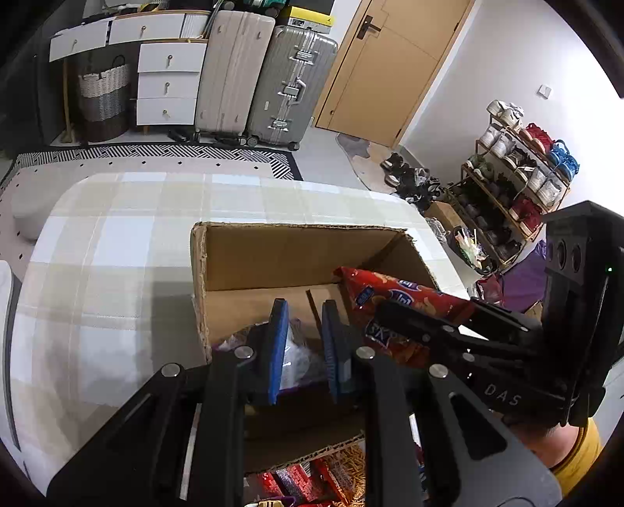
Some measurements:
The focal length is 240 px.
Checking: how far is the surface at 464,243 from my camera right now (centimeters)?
around 90.8 cm
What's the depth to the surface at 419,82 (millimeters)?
around 1702 mm
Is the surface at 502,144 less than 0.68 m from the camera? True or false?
false
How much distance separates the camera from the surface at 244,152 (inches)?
around 53.8 in
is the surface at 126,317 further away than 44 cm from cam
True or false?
false
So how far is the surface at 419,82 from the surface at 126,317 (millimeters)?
around 2545 mm
